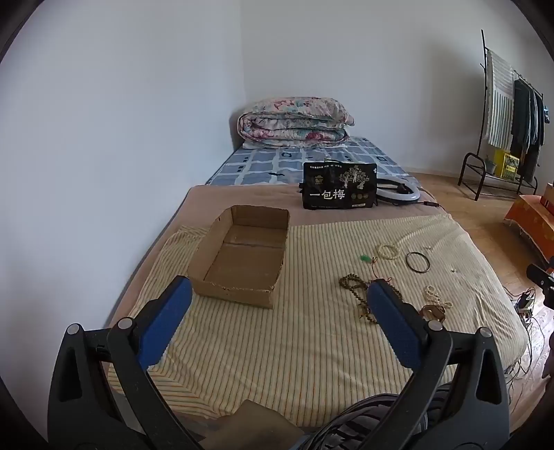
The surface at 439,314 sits 30 cm from the camera.
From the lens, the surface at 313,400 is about 22 cm away.
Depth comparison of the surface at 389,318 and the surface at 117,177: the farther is the surface at 117,177.
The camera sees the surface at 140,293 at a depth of 39 cm.
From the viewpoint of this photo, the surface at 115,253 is 39 cm away.
